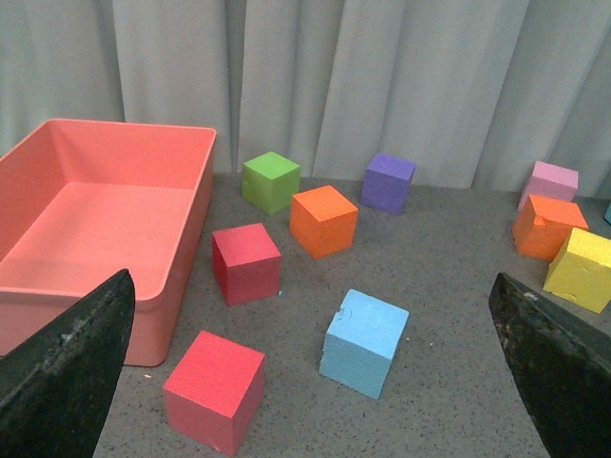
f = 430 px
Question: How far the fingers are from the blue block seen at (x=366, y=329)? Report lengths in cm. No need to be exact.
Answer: Approximately 29 centimetres

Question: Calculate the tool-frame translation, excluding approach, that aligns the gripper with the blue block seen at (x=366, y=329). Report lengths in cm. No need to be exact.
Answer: 7 centimetres right; 21 centimetres down

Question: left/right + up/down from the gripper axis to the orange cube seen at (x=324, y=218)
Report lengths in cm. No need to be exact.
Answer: 6 centimetres right; 20 centimetres down

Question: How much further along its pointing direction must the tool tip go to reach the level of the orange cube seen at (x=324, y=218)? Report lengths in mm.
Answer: Approximately 353 millimetres

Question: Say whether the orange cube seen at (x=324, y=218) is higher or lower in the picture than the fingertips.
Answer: Higher

